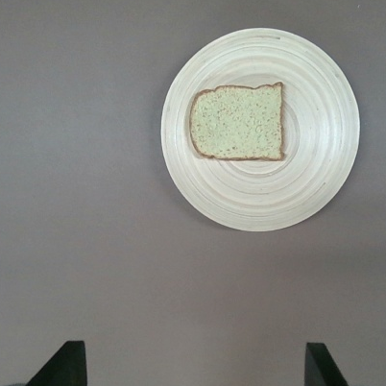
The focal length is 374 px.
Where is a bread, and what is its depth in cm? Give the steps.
Pixel: (238, 121)
Opposite edges: (189, 121), (281, 121)
Apparent size = 281 − 189 = 92 px
Real size ≈ 14.1 cm
Depth = focal length × real size / apparent size = 374 × 14.1 / 92 = 57.3 cm
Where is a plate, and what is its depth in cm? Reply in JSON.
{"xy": [312, 161], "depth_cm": 58.6}
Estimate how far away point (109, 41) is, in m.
0.590
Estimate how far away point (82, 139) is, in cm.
61.7
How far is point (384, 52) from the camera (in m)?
0.578
